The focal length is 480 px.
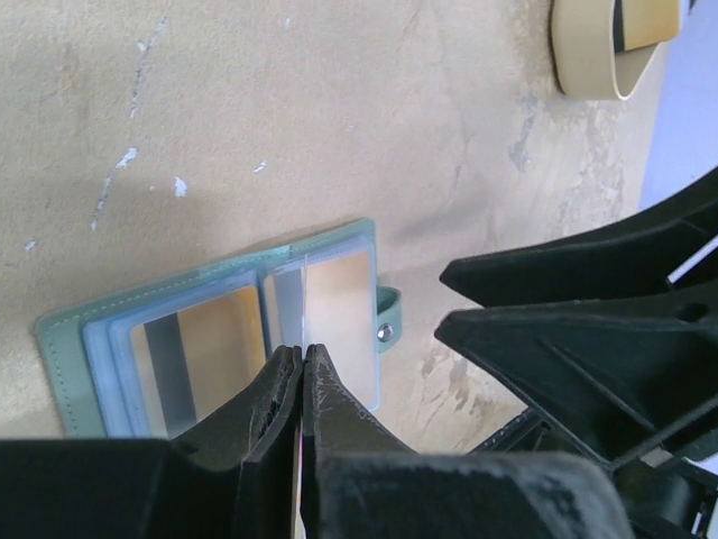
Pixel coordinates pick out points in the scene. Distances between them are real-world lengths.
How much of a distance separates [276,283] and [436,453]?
0.225 meters

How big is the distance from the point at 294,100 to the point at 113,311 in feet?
0.367

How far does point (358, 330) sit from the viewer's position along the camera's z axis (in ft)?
0.851

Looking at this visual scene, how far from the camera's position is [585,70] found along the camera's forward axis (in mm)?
355

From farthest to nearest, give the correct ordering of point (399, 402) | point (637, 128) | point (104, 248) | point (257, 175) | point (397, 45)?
point (637, 128), point (399, 402), point (397, 45), point (257, 175), point (104, 248)

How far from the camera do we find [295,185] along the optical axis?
21.4 centimetres

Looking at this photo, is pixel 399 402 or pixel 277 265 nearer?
pixel 277 265

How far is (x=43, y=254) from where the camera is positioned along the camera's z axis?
14.4cm

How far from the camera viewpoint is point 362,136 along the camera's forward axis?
23.9 centimetres

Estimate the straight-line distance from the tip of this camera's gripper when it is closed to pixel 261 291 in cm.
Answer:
6.6

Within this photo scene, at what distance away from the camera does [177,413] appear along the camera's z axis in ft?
0.613

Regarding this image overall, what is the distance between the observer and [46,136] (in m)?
0.139

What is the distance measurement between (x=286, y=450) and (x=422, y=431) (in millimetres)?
287

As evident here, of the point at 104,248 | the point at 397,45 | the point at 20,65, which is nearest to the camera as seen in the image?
the point at 20,65

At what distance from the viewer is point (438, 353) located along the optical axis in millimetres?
339

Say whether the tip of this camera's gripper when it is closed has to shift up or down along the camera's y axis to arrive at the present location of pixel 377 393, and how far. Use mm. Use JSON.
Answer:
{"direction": "down", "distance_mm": 47}

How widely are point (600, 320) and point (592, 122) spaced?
0.358 m

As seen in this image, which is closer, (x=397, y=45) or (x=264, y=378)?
(x=264, y=378)

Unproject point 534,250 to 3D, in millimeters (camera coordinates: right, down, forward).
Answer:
(74, -8, 208)

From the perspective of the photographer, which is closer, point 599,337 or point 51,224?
point 51,224

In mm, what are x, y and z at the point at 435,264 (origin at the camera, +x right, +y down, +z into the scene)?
(48, -3, 313)

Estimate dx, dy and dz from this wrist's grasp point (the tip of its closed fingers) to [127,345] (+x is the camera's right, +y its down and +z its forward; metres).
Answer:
(-0.065, 0.000, 0.017)

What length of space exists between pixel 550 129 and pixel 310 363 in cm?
34.7

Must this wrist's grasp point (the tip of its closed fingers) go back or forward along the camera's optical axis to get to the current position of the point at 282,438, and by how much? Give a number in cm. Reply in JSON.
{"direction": "back", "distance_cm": 6.9}

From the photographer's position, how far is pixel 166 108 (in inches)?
6.48

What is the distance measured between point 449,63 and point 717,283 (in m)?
0.183

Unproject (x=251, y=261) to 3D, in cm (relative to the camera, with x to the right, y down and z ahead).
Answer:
(-4.4, -0.3, 19.7)
